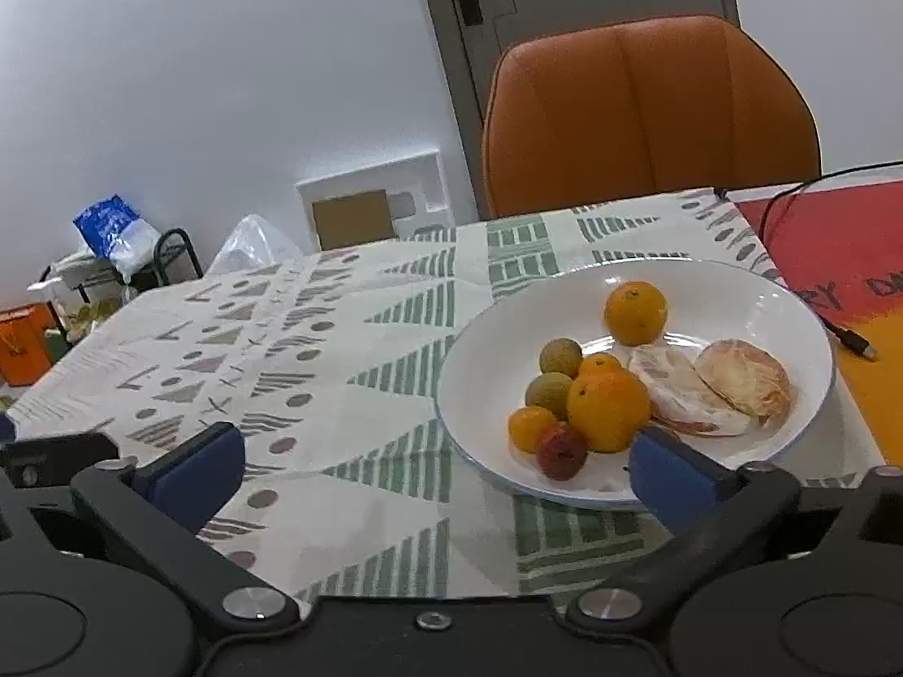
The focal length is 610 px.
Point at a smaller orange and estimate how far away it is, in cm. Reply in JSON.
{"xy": [635, 313], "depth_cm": 34.4}
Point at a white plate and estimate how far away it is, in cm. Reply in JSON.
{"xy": [486, 372], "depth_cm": 34.2}
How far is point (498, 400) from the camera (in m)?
0.329
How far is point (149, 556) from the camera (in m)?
0.061
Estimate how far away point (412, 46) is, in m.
1.690
